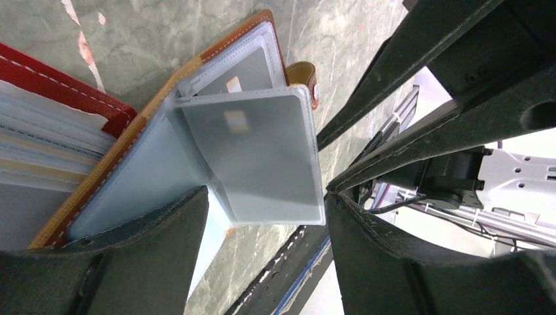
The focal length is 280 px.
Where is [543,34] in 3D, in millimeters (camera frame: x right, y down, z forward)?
(86, -40, 91)

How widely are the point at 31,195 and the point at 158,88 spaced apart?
0.200 ft

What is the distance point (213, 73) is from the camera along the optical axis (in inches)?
5.47

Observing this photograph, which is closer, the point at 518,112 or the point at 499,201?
the point at 518,112

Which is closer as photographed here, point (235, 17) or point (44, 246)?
point (44, 246)

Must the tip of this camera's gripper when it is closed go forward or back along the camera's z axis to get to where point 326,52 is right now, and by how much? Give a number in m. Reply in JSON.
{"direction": "forward", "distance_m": 0.085}

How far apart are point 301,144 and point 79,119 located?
79mm

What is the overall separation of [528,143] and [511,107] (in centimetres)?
66.0

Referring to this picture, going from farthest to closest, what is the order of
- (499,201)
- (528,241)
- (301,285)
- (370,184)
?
(528,241) > (370,184) > (499,201) > (301,285)

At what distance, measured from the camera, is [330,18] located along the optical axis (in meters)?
0.226

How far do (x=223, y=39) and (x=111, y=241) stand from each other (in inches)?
4.14

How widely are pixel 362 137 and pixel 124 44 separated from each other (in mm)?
322

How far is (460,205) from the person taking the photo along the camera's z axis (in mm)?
390

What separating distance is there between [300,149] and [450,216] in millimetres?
728

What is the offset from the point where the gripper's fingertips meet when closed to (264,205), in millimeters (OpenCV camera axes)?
(-1, 7, 2)

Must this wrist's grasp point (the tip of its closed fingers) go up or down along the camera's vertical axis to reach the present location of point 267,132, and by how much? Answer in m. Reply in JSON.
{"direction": "up", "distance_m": 0.028}

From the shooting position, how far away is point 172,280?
0.333 ft

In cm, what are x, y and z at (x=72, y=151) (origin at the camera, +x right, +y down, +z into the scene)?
(-6.2, -0.2, 8.5)

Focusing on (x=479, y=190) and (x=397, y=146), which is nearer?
(x=397, y=146)

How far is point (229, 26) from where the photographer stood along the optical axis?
0.143m

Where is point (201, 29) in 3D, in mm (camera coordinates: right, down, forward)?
(-35, -60, 130)

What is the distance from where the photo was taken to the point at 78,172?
0.085m

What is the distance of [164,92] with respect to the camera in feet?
0.374

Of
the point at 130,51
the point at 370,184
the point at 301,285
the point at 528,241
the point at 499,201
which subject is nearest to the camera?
the point at 130,51

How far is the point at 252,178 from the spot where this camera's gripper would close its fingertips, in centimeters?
1.5

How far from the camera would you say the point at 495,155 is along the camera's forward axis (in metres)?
0.354

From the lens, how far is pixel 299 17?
0.629 ft
